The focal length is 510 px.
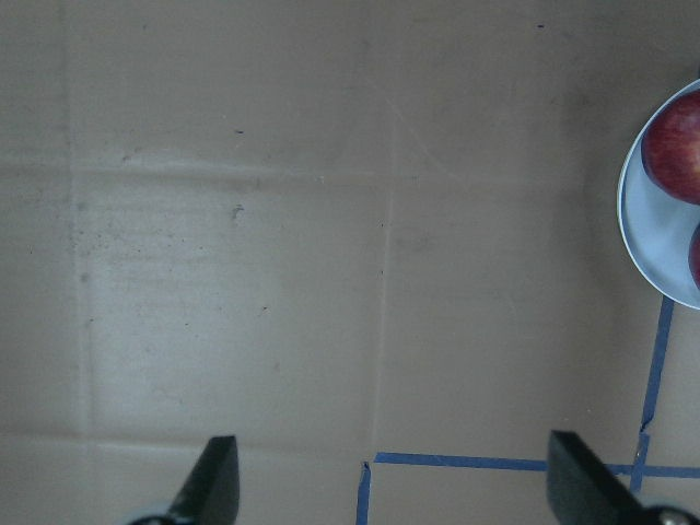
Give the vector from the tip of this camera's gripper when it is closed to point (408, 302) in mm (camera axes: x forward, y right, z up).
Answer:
(255, 35, 26)

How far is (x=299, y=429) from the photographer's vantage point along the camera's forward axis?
1.439 ft

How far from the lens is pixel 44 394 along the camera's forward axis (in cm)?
43.4

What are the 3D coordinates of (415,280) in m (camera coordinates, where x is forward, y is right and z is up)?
(0.412, 0.052, -0.013)

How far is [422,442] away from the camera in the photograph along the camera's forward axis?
0.44 metres

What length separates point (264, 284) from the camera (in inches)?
16.31

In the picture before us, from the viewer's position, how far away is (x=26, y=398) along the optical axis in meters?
0.43

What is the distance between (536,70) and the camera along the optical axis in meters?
0.38

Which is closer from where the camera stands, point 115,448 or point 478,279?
point 478,279

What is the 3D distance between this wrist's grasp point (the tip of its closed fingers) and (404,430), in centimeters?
29.2

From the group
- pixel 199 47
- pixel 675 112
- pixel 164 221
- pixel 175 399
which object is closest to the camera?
pixel 675 112

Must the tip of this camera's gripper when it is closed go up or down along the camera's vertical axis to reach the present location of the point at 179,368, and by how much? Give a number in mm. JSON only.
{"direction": "down", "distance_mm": 30}

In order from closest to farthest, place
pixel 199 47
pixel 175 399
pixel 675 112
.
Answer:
pixel 675 112, pixel 199 47, pixel 175 399

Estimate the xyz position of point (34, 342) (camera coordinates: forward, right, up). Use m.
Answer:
(0.425, -0.266, -0.066)

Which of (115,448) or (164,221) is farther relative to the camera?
(115,448)

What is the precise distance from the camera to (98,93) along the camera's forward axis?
387mm

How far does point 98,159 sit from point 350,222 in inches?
7.98

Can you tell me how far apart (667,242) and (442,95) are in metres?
0.21

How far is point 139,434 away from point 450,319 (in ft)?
0.94

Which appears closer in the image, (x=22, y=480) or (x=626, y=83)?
(x=626, y=83)

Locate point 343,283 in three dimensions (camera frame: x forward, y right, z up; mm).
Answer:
(413, -6, -16)

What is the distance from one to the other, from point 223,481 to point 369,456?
13.18 inches

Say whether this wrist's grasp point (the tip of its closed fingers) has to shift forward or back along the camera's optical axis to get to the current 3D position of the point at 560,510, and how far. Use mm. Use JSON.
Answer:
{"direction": "back", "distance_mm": 24}

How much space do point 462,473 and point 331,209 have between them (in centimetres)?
25.7

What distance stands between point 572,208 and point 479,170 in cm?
8.0

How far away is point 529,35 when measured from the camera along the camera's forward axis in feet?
1.23

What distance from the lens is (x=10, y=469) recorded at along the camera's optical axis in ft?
1.47
